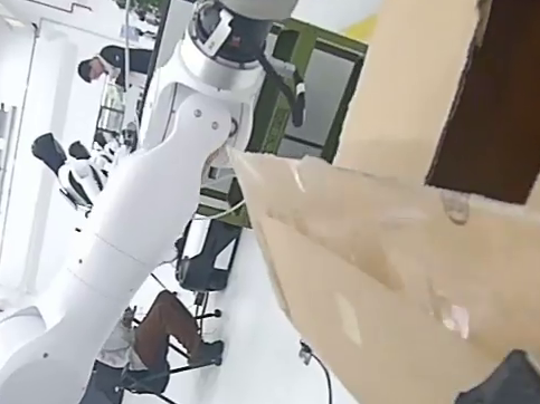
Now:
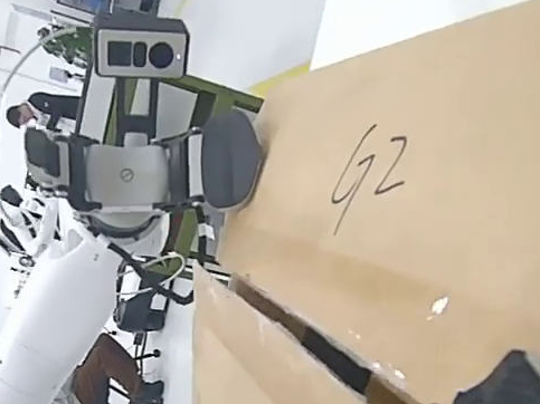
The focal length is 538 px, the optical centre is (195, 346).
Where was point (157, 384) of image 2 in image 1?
[216, 344]
